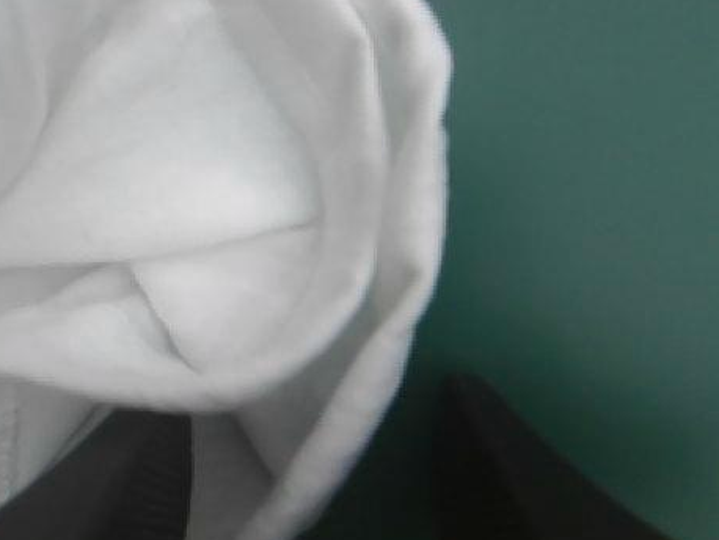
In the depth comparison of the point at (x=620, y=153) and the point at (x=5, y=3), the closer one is the point at (x=5, y=3).
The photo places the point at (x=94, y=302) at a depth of 0.11 m.
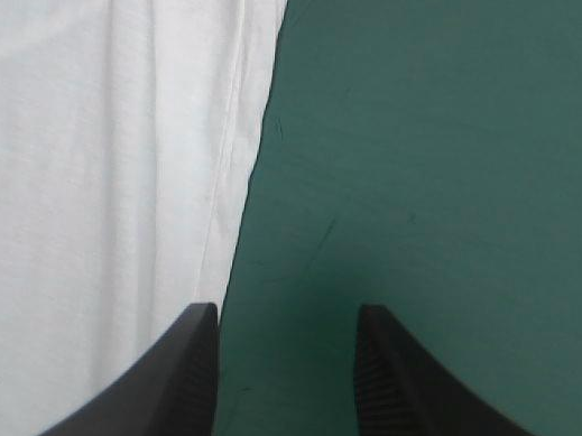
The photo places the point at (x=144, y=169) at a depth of 0.26 m.
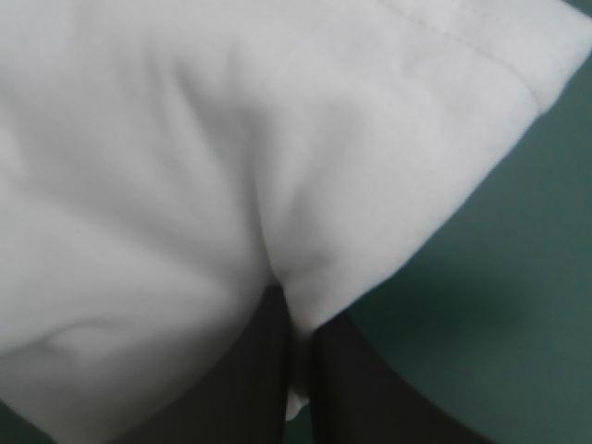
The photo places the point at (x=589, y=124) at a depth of 0.12 m.
